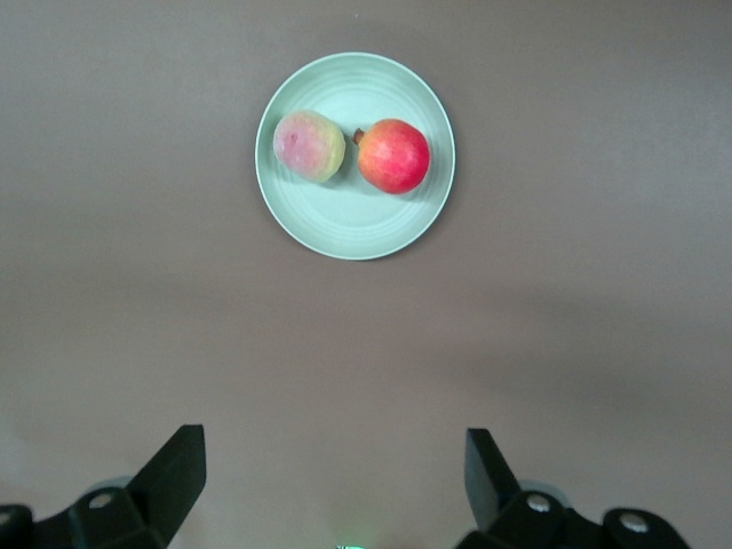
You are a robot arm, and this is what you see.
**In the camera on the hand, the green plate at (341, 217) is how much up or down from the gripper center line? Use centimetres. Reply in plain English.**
Approximately 8.6 cm up.

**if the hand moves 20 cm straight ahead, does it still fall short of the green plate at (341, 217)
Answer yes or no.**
yes

